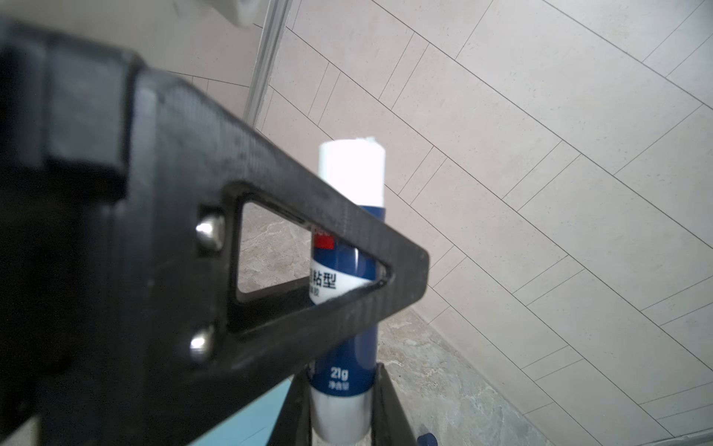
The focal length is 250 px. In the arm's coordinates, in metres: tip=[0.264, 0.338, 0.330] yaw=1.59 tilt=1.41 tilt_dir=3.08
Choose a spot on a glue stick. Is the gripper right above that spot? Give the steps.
Glue stick: pixel (352, 160)
Spot straight below the gripper: (340, 384)
Gap right in the picture ≈ -0.027 m, after correcting for the viewing angle (in raw pixels, the point is right of the landing spot)
Gap up in the picture ≈ 0.031 m
Picture right, in the arm's axes = (cos(yaw), sin(yaw)) = (cos(1.59), sin(1.59)) = (-0.019, 1.000)
Picture up, in the arm's axes = (-sin(yaw), cos(yaw)) = (-1.000, -0.019)
Move = gap right × picture right + gap up × picture up = -0.027 × (-0.019, 1.000) + 0.031 × (-1.000, -0.019) = (-0.030, -0.028) m
New position = tip + move = (0.264, 0.338) + (-0.030, -0.028) = (0.234, 0.310) m
Distance to move = √((-0.030)² + (-0.028)²) = 0.041 m
Lined up (within 0.02 m)? 0.041 ≥ 0.02, so no
